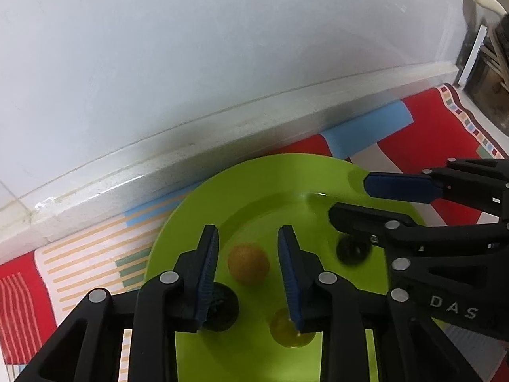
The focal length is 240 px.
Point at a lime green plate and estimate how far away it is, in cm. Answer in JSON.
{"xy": [234, 373], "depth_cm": 10.7}
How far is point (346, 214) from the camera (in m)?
0.128
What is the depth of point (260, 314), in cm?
13.5
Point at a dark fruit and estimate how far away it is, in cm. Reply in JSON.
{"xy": [223, 312], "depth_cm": 11.9}
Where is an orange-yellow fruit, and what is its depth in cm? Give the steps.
Pixel: (247, 262)
Edges: (227, 264), (269, 264)
Size in pixels = 269 − 227 = 42 px
Actual size ≈ 2.6 cm
Distance = focal length × actual size / size in pixels = 240 × 2.6 / 42 = 14.9 cm
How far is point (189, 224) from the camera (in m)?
0.161
